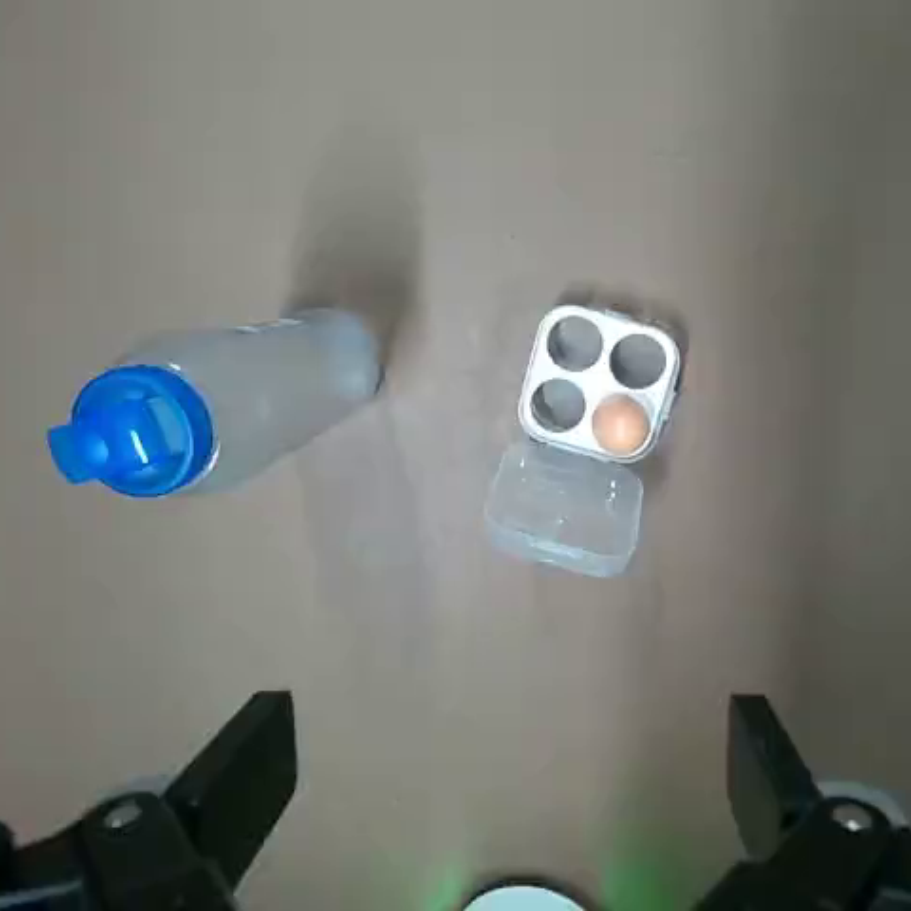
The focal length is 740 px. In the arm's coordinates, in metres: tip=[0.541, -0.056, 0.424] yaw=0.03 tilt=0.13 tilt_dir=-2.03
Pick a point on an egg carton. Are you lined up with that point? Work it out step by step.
Egg carton: pixel (593, 355)
Where the gripper would land: (585, 407)
Gap right in the picture ≈ 0.005 m
Gap up in the picture ≈ 0.037 m
Picture right, in the arm's axes = (cos(yaw), sin(yaw)) = (cos(0.03), sin(0.03)) = (1.000, 0.030)
Picture up, in the arm's axes = (-sin(yaw), cos(yaw)) = (-0.030, 1.000)
Move = gap right * picture right + gap up * picture up = 0.005 * (1.000, 0.030) + 0.037 * (-0.030, 1.000) = (0.004, 0.037) m
Goal = tip + move = (0.541, -0.056) + (0.004, 0.037) = (0.545, -0.019) m
Distance to move = sqrt(0.004^2 + 0.037^2) = 0.037 m
Lined up (within 0.02 m)? 0.037 >= 0.02, so no
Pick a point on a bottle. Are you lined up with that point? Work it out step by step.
Bottle: pixel (196, 409)
Where the gripper would land: (585, 407)
Gap right in the picture ≈ -0.177 m
Gap up in the picture ≈ 0.031 m
Picture right, in the arm's axes = (cos(yaw), sin(yaw)) = (cos(0.03), sin(0.03)) = (1.000, 0.030)
Picture up, in the arm's axes = (-sin(yaw), cos(yaw)) = (-0.030, 1.000)
Move = gap right * picture right + gap up * picture up = -0.177 * (1.000, 0.030) + 0.031 * (-0.030, 1.000) = (-0.178, 0.026) m
Goal = tip + move = (0.541, -0.056) + (-0.178, 0.026) = (0.363, -0.030) m
Distance to move = sqrt((-0.178)^2 + 0.026^2) = 0.180 m
Lined up (within 0.02 m)? 0.180 >= 0.02, so no
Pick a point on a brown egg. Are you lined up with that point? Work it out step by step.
Brown egg: pixel (621, 422)
Where the gripper would land: (585, 407)
Gap right in the picture ≈ 0.026 m
Gap up in the picture ≈ -0.007 m
Picture right, in the arm's axes = (cos(yaw), sin(yaw)) = (cos(0.03), sin(0.03)) = (1.000, 0.030)
Picture up, in the arm's axes = (-sin(yaw), cos(yaw)) = (-0.030, 1.000)
Move = gap right * picture right + gap up * picture up = 0.026 * (1.000, 0.030) + (-0.007) * (-0.030, 1.000) = (0.026, -0.006) m
Goal = tip + move = (0.541, -0.056) + (0.026, -0.006) = (0.567, -0.062) m
Distance to move = sqrt(0.026^2 + (-0.006)^2) = 0.027 m
Lined up (within 0.02 m)? 0.027 >= 0.02, so no
